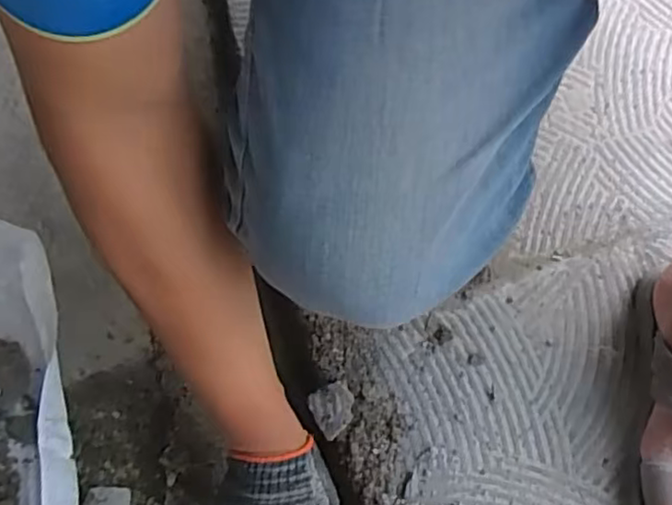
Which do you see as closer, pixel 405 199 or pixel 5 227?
pixel 405 199

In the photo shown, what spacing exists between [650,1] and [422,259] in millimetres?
551

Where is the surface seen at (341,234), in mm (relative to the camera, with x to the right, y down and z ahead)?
(4, -7, 305)

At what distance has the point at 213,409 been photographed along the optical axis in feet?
1.367

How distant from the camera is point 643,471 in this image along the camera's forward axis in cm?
48.2

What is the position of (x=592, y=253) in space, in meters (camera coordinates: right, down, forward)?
(0.237, 0.001, 0.587)

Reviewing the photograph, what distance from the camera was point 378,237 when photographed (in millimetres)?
303

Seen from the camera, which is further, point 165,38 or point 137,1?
point 165,38

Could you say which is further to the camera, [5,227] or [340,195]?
[5,227]

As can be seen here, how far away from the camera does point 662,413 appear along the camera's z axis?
48.6 centimetres

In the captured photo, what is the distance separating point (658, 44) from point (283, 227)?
54.4 cm

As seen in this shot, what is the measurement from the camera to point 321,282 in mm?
318

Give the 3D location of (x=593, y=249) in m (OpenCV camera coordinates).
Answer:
(0.238, -0.003, 0.589)

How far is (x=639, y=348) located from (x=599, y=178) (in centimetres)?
17.1

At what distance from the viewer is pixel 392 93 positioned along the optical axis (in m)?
0.303

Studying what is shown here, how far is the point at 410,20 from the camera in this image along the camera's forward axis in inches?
12.00

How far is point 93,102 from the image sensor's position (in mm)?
345

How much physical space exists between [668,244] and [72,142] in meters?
0.495

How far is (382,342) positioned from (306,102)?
0.304 metres

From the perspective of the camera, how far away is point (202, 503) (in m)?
0.529

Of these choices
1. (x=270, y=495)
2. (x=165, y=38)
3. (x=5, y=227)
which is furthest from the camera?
(x=5, y=227)

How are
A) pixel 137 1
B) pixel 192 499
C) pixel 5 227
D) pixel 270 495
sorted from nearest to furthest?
pixel 137 1
pixel 270 495
pixel 192 499
pixel 5 227

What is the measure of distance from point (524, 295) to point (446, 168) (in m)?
0.306
